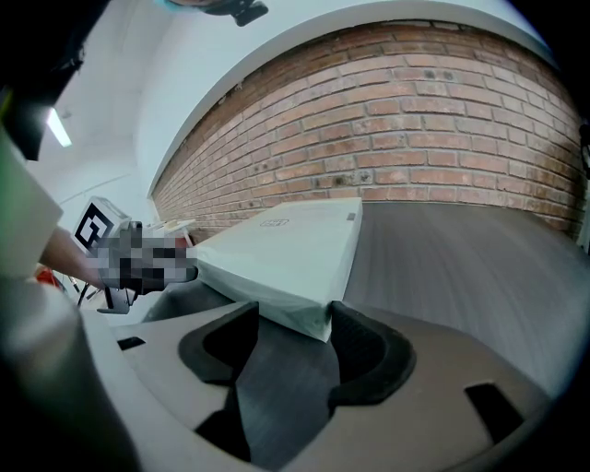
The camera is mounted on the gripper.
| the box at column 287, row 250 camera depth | 133 mm |
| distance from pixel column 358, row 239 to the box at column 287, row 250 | 185 mm |
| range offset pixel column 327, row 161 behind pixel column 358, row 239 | 233 mm |
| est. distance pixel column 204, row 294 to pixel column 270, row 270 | 149 mm |
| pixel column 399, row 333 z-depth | 41 mm |
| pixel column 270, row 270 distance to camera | 115 mm |
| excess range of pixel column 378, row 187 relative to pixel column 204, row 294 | 260 mm |
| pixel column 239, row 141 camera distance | 647 mm |
